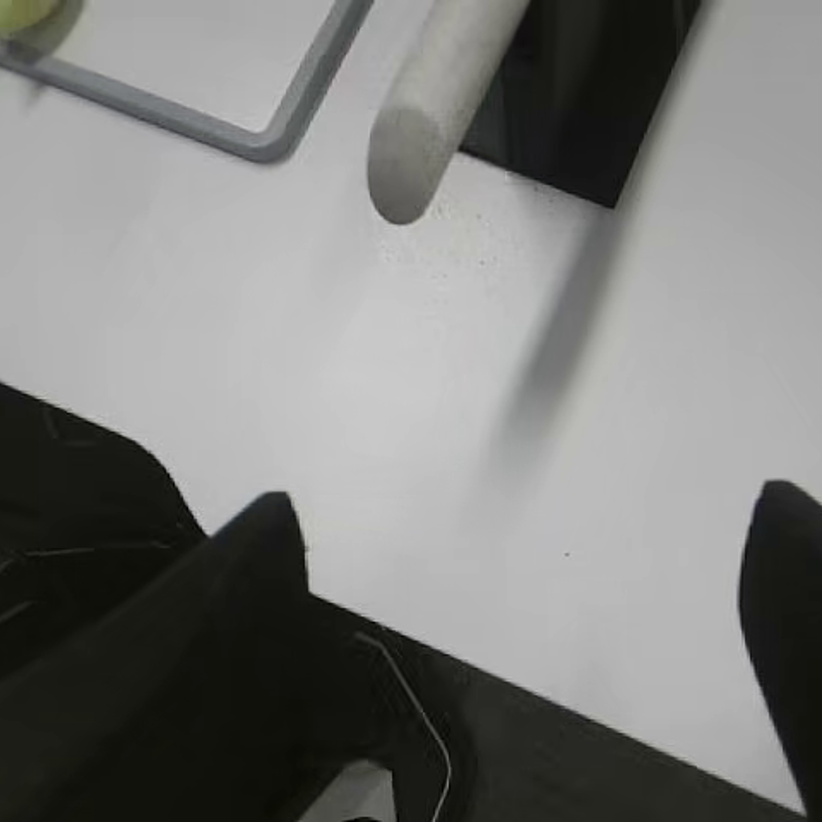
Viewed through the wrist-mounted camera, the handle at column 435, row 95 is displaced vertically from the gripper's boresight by 0.055 m up.
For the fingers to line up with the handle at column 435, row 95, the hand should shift 0.017 m left.
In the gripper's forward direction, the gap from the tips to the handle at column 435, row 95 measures 0.077 m.
